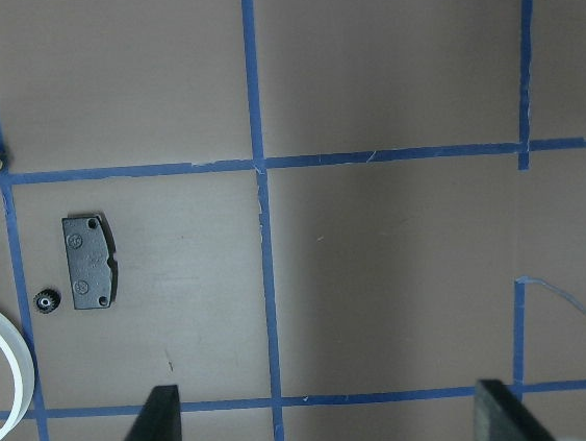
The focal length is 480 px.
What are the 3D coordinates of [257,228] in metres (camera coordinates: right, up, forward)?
(-0.034, -0.008, 0.456)

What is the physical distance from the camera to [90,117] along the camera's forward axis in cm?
43.8

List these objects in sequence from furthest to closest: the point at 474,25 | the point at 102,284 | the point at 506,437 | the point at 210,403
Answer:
the point at 210,403 > the point at 102,284 > the point at 474,25 > the point at 506,437

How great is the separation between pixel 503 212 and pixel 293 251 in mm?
200

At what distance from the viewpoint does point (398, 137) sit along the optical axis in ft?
1.45

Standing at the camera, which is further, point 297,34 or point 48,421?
point 48,421

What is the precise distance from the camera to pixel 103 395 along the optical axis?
0.48 m

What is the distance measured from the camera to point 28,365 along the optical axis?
469mm

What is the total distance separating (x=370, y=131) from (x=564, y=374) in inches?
12.20

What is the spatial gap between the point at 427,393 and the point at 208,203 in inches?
11.27

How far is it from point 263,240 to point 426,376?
211 millimetres

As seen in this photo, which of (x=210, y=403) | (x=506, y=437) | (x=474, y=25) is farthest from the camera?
(x=210, y=403)

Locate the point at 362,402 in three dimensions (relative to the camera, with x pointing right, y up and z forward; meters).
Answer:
(0.070, -0.183, 0.486)

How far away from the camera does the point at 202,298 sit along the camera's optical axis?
0.47 meters

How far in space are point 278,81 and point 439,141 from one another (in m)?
0.16

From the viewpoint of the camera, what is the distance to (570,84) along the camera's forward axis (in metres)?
0.43

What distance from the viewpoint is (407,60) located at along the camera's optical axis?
43.1cm

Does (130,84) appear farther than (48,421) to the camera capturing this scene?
No

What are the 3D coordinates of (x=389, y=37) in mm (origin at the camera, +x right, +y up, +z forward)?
(85, 162, 427)

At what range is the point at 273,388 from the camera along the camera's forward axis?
483mm

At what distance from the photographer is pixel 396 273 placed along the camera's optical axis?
0.46 m

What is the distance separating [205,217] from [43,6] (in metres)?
0.23

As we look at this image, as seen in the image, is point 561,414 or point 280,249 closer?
point 280,249
